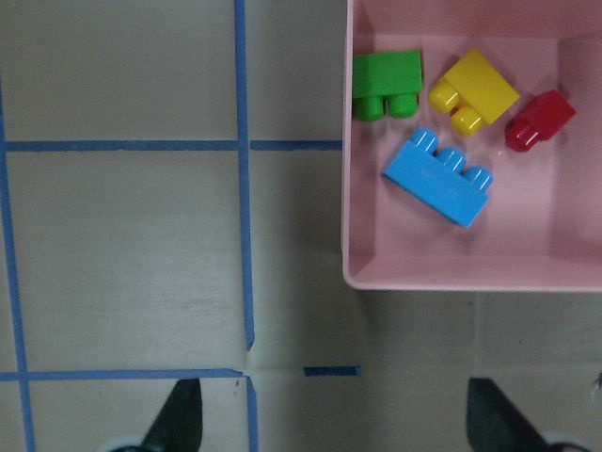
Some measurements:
In tool coordinates, the vertical delta from the gripper's pointing axis to the light-blue block at 434,178 is 3.0 inches up.
In the wrist camera view, aligning the jaws with the red block at 548,112 takes a move of 8.3 inches right and 5.3 inches up.
From the hand's current position, the light-blue block at 434,178 is to the right.
Projected onto the approach axis, the distance from the fingertips to the red block at 548,112 comes to 10.2 inches.
Projected onto the approach axis, the distance from the fingertips to the light-blue block at 434,178 comes to 10.1 inches.
